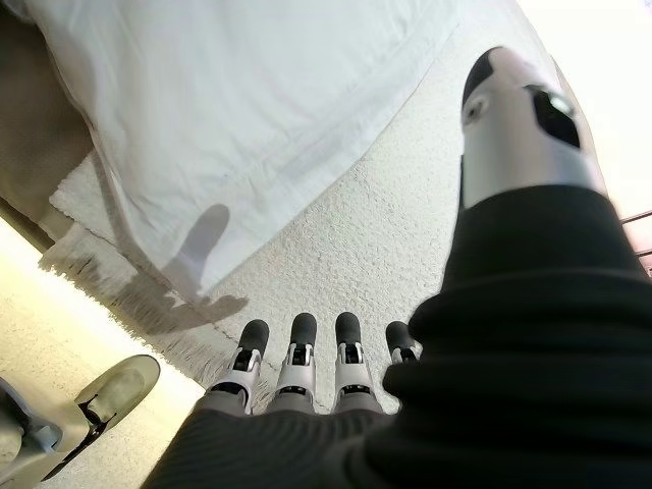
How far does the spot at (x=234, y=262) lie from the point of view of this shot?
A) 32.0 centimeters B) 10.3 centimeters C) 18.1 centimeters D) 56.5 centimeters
A
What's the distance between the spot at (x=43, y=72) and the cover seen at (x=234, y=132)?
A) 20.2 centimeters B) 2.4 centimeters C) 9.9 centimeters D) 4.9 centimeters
A
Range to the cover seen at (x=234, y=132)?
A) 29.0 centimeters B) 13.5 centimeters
A
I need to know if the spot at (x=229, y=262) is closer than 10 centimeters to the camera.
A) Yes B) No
B
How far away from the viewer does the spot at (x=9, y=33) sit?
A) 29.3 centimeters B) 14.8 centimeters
A
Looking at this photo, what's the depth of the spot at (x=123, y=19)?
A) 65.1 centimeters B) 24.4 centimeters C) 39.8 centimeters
B
